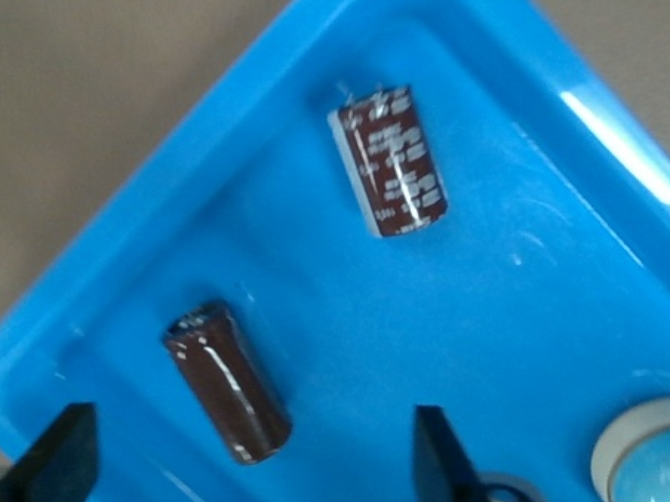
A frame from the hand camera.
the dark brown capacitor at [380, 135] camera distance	18.4 centimetres
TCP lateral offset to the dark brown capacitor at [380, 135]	3.9 centimetres right
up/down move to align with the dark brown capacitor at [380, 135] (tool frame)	8.8 centimetres up
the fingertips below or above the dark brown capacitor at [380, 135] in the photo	below
